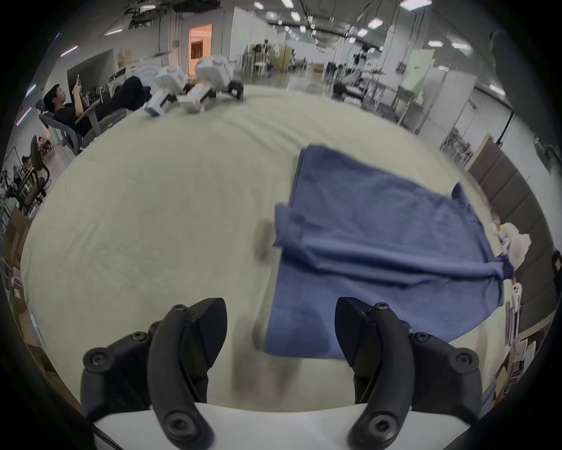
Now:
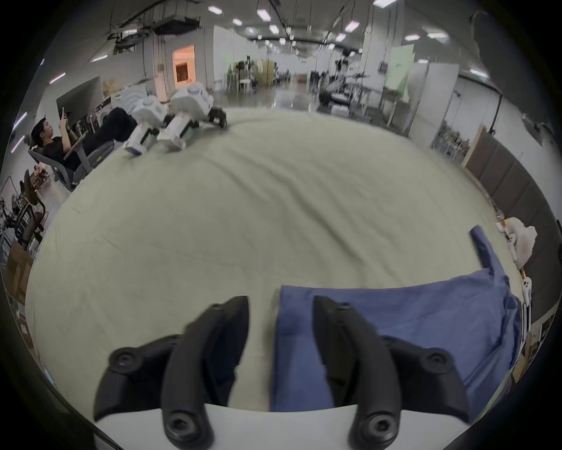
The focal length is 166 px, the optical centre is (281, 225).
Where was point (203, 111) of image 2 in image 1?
[224, 81]
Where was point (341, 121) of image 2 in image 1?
[353, 109]
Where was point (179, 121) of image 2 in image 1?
[201, 88]
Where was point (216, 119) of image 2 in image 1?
[234, 91]
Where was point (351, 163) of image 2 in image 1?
[355, 139]
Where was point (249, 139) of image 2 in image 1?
[264, 110]
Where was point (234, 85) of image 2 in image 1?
[249, 67]
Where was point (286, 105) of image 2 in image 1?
[300, 89]
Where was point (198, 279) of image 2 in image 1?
[214, 200]
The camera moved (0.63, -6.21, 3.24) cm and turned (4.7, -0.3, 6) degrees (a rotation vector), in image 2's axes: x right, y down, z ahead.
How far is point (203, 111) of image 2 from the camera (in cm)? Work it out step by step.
Match in image 1: (224, 81)
Lens distortion: too large to triangulate
Depth by eye ≈ 37.6 cm
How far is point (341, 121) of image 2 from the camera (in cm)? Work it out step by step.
Match in image 1: (353, 109)
Lens distortion: too large to triangulate
Depth by eye ≈ 58.1 cm
